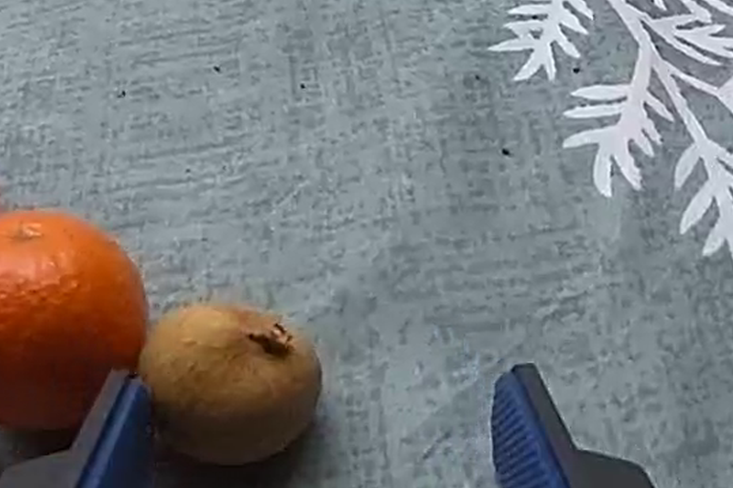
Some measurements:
**Question:** To pick up the small brown fruit @ (235, 382), how wide is it across? Reply in plain English.
**Answer:** The small brown fruit @ (235, 382) has a width of 2.8 cm.

**Question:** What's the distance from my viewpoint to the small brown fruit @ (235, 382)? Reply in plain English.
**Answer:** From the viewpoint of this photo, the small brown fruit @ (235, 382) is 12.1 cm away.

